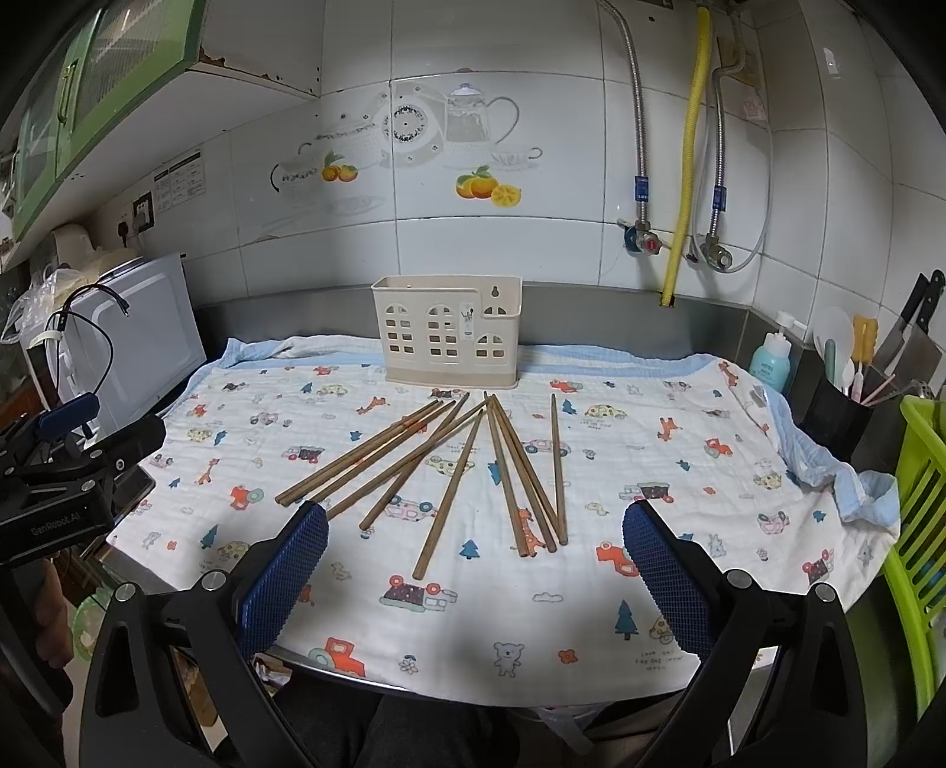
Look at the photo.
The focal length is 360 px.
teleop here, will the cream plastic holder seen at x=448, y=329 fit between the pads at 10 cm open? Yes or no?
No.
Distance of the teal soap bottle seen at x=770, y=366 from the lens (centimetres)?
Approximately 40.4 cm.
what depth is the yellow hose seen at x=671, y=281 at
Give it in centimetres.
Approximately 51.7 cm.
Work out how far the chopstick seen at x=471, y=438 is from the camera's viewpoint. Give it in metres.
Approximately 0.404 m.
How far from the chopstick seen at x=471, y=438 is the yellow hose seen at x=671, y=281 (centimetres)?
Approximately 42.7 cm.
